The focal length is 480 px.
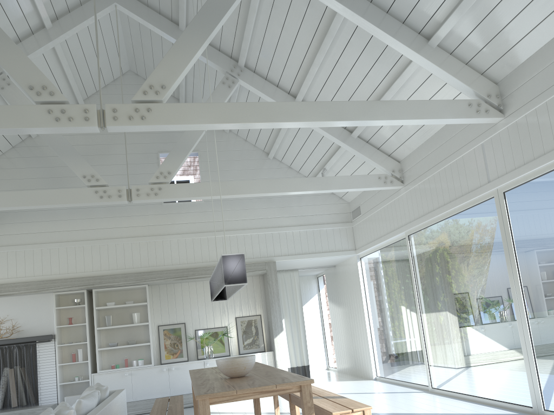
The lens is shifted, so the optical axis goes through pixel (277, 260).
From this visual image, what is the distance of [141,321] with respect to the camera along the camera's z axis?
885cm

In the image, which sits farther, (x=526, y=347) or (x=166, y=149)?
(x=166, y=149)

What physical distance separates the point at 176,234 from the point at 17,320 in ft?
9.97

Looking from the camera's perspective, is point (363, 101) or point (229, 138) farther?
point (229, 138)

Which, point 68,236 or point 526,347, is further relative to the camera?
point 68,236

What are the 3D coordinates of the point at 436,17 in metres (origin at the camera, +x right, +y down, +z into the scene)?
(1.58, -2.39, 4.70)

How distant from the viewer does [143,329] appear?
348 inches

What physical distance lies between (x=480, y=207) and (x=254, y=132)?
15.2 feet

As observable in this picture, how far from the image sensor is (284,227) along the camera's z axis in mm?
9149

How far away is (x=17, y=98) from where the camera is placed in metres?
6.32

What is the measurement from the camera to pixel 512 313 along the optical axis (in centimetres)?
516

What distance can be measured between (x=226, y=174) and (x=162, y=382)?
399 centimetres

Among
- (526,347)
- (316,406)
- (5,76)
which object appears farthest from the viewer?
(5,76)

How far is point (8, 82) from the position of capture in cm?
630

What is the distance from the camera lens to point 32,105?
4.06 meters

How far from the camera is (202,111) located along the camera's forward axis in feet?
14.3

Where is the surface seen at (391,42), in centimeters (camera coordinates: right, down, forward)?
(119, -225, 494)

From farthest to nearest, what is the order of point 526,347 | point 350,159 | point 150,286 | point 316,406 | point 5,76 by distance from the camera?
point 150,286
point 350,159
point 5,76
point 526,347
point 316,406

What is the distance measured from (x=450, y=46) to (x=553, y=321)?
9.72 feet

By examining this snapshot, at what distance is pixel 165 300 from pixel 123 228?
4.94 feet

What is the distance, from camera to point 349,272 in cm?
981

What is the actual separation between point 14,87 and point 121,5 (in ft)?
6.26

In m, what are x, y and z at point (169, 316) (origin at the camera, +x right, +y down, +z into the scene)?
(-2.00, 1.05, 8.82)
